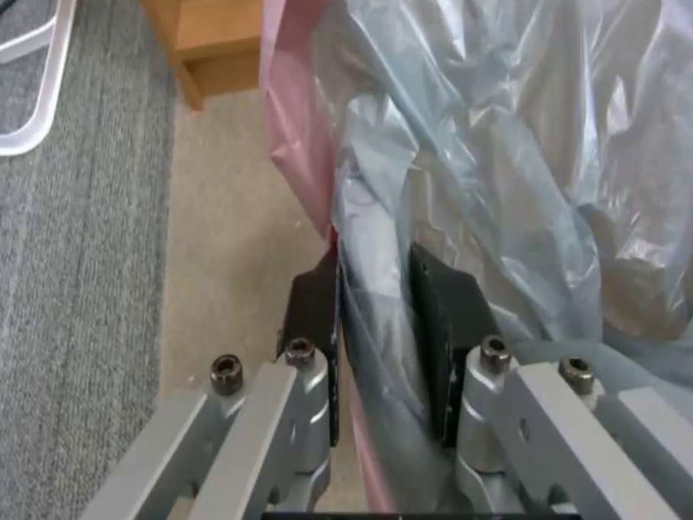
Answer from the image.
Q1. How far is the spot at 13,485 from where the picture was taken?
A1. 13.7 inches

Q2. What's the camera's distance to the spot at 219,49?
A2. 16.2 inches

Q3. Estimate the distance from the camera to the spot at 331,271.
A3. 4.4 inches

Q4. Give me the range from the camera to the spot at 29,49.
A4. 20.3 inches

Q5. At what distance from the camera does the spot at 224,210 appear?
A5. 16.5 inches

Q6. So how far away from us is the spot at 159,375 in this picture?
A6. 14.5 inches

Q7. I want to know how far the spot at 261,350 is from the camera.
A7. 14.4 inches

